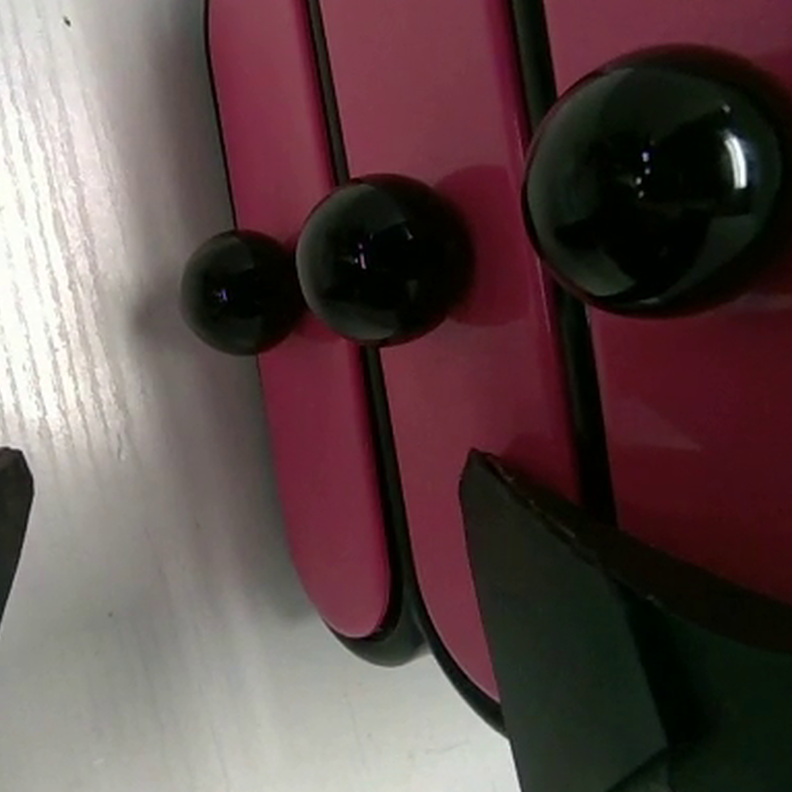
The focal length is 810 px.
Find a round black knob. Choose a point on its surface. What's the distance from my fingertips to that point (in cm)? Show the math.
Where the fingertips would meet: at (243, 470), depth ~ 14.9 cm
Round black knob: at (671, 160), depth ~ 8.0 cm
Ahead = object depth - fingertip depth = 8.0 - 14.9 = -6.9 cm
Right of the fingertips ~ 4.5 cm
Down from the fingertips ~ -3.8 cm
Total distance = sqrt(ahead**2 + right**2 + down**2) = sqrt((-6.9)**2 + 4.5**2 + (-3.8)**2) = 9.1 cm
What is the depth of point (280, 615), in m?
0.239
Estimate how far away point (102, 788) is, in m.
0.214
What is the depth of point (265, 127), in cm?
20.0
